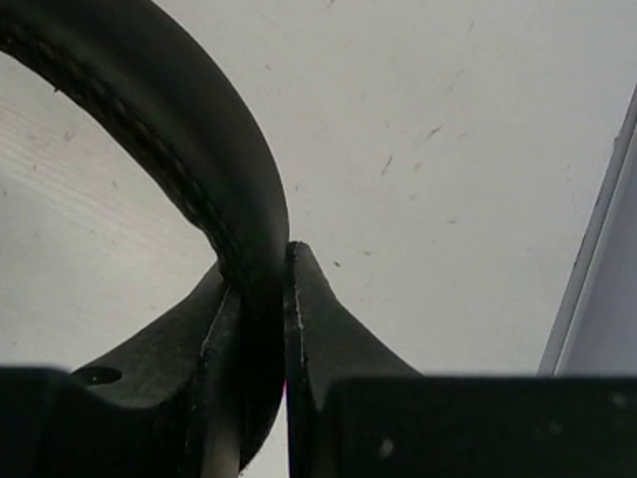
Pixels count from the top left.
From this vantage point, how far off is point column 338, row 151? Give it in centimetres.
Around 37.9 centimetres.

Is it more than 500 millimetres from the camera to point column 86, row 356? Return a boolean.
false

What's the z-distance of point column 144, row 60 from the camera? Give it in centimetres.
It's 8.7 centimetres away.

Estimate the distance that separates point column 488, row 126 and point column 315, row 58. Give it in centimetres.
My estimate is 14.2 centimetres.

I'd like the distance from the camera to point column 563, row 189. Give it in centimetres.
48.4 centimetres from the camera.

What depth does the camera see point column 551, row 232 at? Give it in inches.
That's 18.9 inches.

